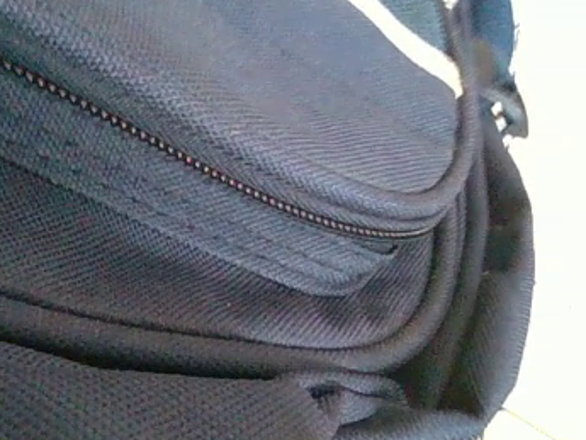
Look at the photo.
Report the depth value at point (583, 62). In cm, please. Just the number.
62.6
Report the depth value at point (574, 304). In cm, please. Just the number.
51.6
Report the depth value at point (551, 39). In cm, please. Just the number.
58.4
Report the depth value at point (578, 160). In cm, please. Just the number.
57.3
